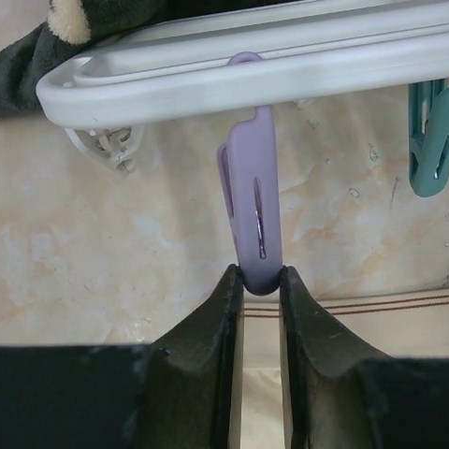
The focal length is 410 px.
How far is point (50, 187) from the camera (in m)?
0.241
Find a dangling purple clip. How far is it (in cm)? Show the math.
Position in the image: (246, 153)
Endpoints: (244, 122), (255, 293)
Span in the image = √((255 - 244)² + (293 - 122)²) = 171 px
True span ≈ 5.7 cm
Distance = focal length · true span / span in the image = 410 · 5.7 / 171 = 13.7 cm
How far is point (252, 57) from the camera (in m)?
0.122
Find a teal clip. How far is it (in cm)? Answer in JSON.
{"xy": [441, 105], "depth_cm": 14.4}
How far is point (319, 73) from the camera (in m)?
0.117
